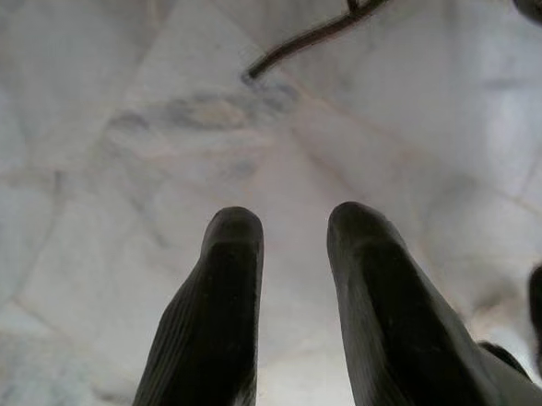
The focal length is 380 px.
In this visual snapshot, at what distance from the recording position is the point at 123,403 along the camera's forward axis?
69.0 centimetres

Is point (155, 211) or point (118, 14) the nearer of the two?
point (155, 211)

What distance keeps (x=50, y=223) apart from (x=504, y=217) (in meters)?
0.846

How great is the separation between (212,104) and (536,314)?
0.631 metres

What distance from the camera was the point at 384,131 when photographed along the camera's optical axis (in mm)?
634

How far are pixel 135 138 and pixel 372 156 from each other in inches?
17.99

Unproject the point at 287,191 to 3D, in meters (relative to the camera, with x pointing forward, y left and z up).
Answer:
(0.659, -0.028, 0.020)

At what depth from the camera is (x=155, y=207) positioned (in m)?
0.703

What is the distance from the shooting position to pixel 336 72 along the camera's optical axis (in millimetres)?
657

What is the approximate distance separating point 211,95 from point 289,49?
16.6cm

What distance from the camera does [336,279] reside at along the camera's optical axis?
9.4cm

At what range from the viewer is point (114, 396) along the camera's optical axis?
693mm

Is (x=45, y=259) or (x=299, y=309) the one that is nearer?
(x=299, y=309)

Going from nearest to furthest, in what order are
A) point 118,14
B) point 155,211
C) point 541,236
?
point 541,236 → point 155,211 → point 118,14

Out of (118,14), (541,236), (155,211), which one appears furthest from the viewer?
(118,14)

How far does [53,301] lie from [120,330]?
0.163 metres

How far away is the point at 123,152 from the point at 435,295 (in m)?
0.758

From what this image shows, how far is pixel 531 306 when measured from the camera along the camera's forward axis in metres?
0.564

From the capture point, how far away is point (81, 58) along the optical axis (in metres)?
0.815

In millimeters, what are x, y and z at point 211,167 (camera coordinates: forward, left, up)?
(686, 109, 66)

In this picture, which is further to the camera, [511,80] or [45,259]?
[45,259]

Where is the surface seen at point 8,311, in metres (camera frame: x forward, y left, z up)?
(0.775, 0.548, -0.227)

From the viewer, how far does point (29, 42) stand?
2.748ft
